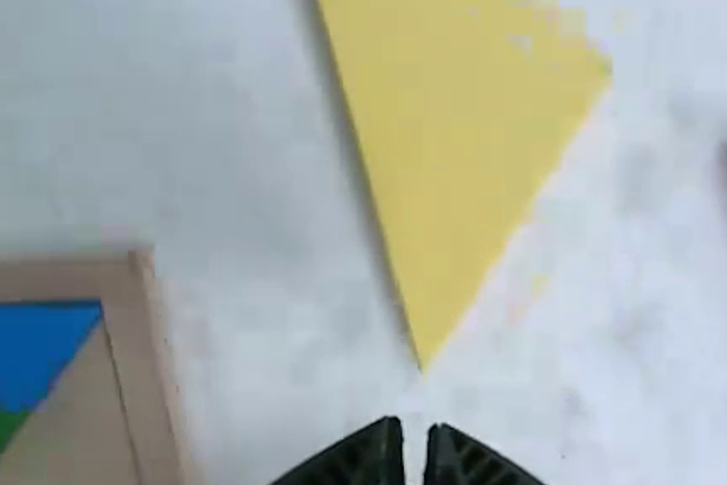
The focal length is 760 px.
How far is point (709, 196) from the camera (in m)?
0.154
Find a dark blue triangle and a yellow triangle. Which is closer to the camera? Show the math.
Dark blue triangle: pixel (10, 349), depth ~ 17.5 cm
Yellow triangle: pixel (470, 83), depth ~ 14.9 cm
Depths: 14.9 < 17.5
Answer: yellow triangle
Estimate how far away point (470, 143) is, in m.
0.153
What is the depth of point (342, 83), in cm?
15.1
